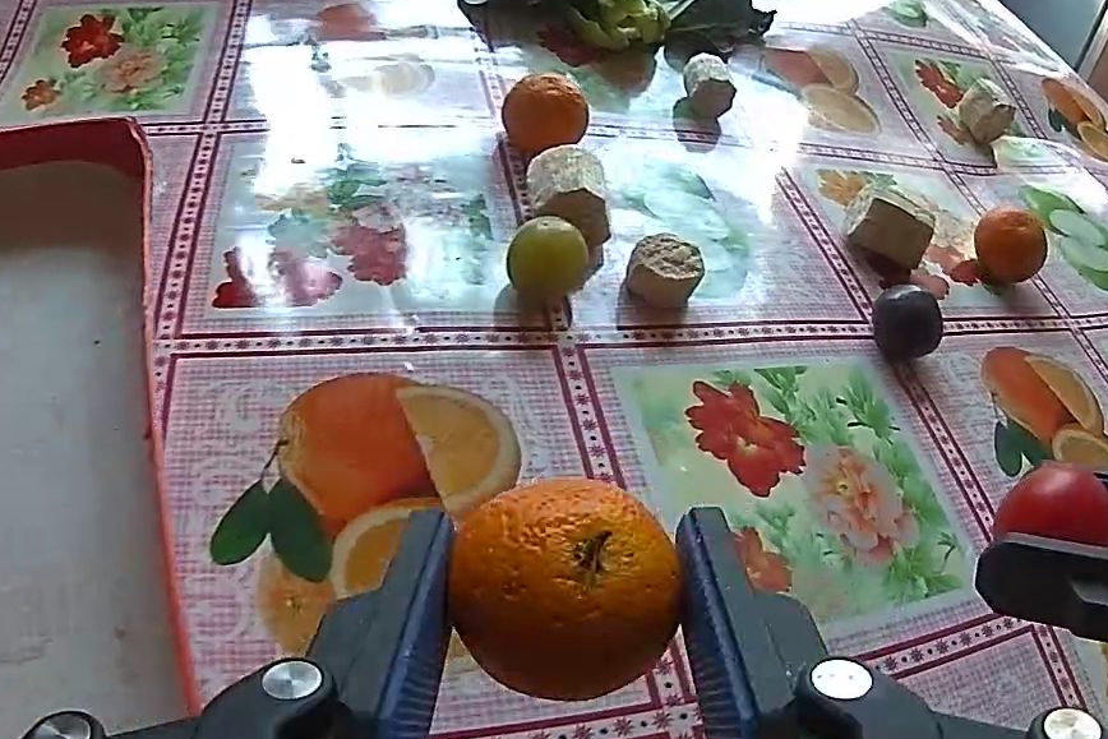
If the small red tomato at 1060,502 were slid straight toward the green fruit at 549,254, would it move left or right across the image?
Answer: left
Suppose the image were accidentally flipped horizontally. Would the green fruit at 549,254 then show up to the left or right of the small red tomato at 1060,502?
Answer: right
If this photo were converted to a disparity image with closer points shown lighter, which would be darker, the dark fruit at 904,312 or the small red tomato at 1060,502?
Answer: the dark fruit
Reading the photo as a north-up map, which of the small red tomato at 1060,502 or the green fruit at 549,254 would you reach first when walking in from its northern edge?
Answer: the green fruit
Moving straight from the camera at a steady speed, which of the green fruit at 549,254 or the small red tomato at 1060,502 would be reached later?
Answer: the green fruit
